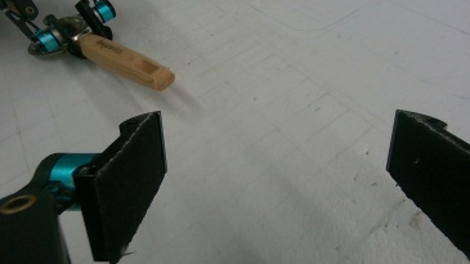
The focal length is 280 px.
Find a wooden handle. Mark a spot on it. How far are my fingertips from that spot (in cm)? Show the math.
Where the fingertips would meet: at (269, 130), depth ~ 11.2 cm
Wooden handle: at (113, 56), depth ~ 20.6 cm
Ahead = object depth - fingertip depth = 20.6 - 11.2 = 9.4 cm
Right of the fingertips ~ -10.7 cm
Down from the fingertips ~ -5.0 cm
Straight-line distance = sqrt(ahead**2 + right**2 + down**2) = sqrt(9.4**2 + (-10.7)**2 + (-5.0)**2) = 15.1 cm
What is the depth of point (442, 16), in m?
0.244
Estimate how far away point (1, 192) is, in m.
0.172
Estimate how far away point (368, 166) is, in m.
0.161
